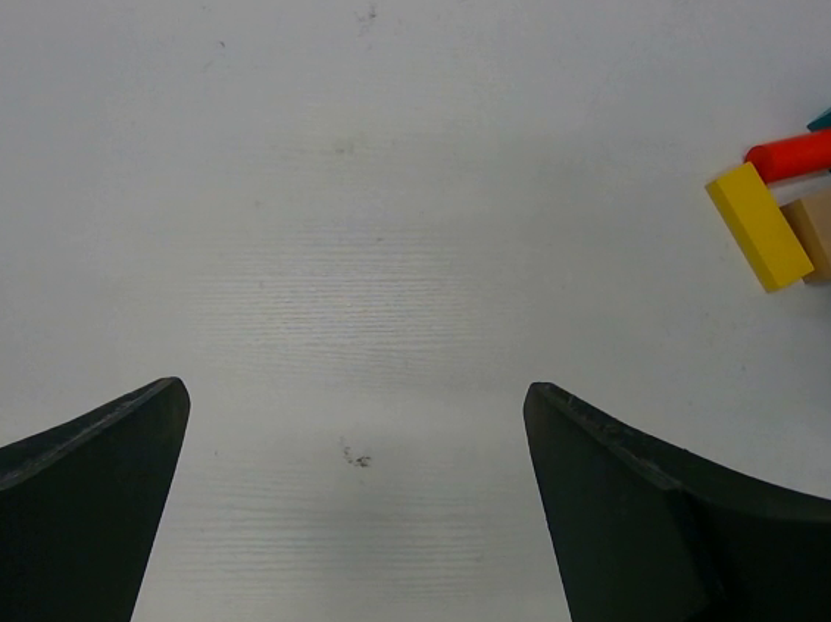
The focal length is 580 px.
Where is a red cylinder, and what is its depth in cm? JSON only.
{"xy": [825, 149], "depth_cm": 33.0}
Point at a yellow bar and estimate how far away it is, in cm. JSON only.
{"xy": [740, 193], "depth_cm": 33.7}
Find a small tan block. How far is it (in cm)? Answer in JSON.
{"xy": [818, 218], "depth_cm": 32.5}
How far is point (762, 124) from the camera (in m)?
0.355
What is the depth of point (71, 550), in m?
0.095
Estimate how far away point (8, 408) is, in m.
0.331
